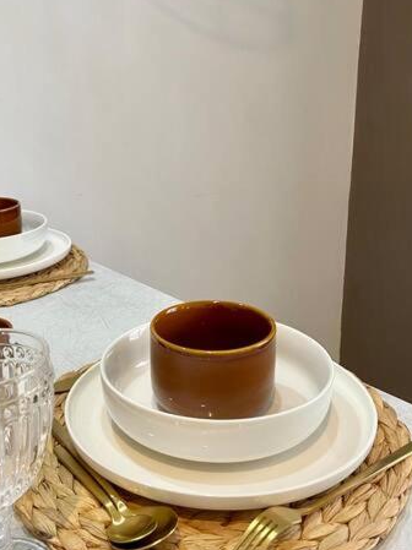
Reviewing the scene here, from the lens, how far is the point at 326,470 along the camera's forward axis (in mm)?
476

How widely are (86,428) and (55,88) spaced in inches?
39.3

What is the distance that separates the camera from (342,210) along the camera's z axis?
204 centimetres

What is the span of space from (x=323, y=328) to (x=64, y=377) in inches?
63.0

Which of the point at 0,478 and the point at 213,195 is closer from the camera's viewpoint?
the point at 0,478

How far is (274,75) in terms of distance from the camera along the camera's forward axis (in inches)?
67.1

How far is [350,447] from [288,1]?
147 centimetres

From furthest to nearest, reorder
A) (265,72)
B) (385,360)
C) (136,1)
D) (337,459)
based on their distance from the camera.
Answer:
1. (385,360)
2. (265,72)
3. (136,1)
4. (337,459)

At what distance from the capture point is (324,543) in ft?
1.40

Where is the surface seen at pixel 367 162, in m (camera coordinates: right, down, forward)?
(0.51, -0.36, 1.94)

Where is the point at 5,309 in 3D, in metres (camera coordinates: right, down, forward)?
(-0.27, 0.05, 0.84)

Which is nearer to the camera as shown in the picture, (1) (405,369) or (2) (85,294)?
(2) (85,294)

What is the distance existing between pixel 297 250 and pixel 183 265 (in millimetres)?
439

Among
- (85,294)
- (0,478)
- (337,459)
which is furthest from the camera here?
(85,294)

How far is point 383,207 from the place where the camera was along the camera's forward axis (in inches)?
76.1

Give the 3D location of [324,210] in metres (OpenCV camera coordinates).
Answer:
(0.38, -0.21, 1.99)

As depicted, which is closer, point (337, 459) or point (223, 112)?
point (337, 459)

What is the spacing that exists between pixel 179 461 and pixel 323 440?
0.39ft

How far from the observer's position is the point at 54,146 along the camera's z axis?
1372 mm

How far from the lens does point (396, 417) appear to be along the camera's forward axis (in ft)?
1.85

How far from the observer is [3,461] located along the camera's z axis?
0.39m

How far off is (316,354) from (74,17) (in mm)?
1049

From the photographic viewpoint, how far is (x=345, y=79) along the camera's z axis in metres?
1.88
